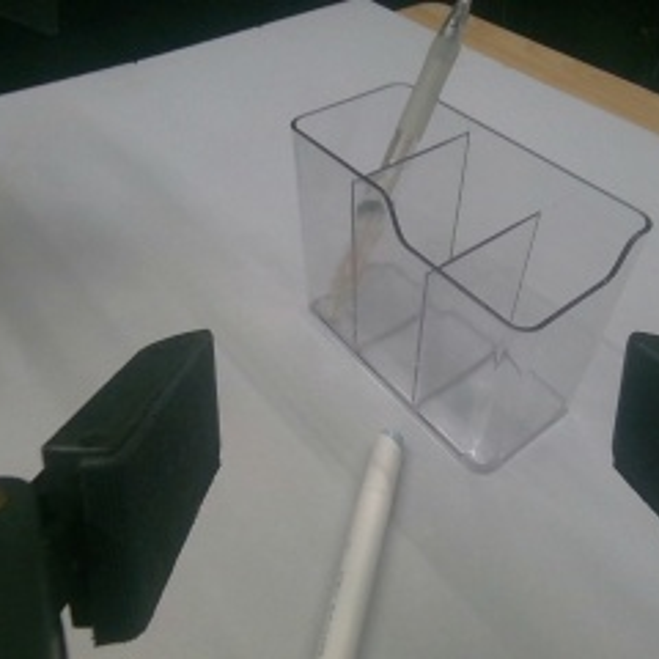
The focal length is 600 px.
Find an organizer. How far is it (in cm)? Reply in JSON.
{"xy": [410, 256], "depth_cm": 20.4}
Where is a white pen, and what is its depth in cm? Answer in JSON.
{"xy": [377, 490], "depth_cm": 22.5}
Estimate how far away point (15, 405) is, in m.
0.26
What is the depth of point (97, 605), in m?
0.06
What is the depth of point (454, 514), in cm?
23.0
